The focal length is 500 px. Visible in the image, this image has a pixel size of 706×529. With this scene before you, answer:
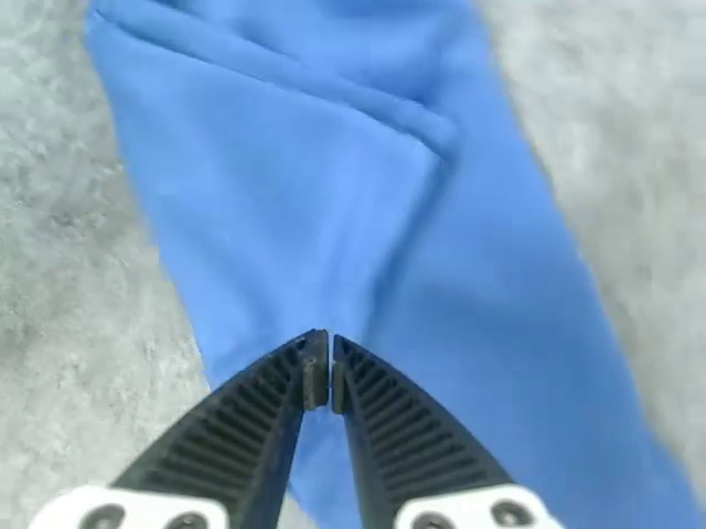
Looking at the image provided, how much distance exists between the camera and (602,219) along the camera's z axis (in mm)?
181

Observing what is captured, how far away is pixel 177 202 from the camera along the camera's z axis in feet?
0.537

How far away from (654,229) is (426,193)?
0.290 feet

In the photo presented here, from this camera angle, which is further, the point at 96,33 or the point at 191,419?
the point at 96,33

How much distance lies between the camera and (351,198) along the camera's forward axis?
0.166 meters

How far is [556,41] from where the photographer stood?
160mm

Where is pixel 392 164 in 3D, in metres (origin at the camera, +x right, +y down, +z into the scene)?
(0.009, -0.033, 0.161)

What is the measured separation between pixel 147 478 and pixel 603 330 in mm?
164

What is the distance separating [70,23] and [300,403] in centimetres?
13.6

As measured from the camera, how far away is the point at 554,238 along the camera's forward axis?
0.176 meters

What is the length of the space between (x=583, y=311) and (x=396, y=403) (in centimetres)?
10.7

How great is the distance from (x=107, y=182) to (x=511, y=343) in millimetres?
152

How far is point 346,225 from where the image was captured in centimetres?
16.8

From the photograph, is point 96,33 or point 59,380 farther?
point 59,380

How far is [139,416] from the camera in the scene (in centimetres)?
20.0

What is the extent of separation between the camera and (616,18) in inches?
6.25

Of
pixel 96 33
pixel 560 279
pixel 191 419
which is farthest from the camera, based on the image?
pixel 560 279

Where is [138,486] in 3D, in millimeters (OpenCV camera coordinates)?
(-35, 35, 78)

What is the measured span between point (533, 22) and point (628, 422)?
0.154 m

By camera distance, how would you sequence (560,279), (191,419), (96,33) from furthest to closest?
(560,279), (96,33), (191,419)

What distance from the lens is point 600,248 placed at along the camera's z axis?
0.605 feet

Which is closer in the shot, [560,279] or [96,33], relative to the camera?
[96,33]

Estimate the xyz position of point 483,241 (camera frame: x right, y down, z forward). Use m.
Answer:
(0.041, -0.008, 0.172)
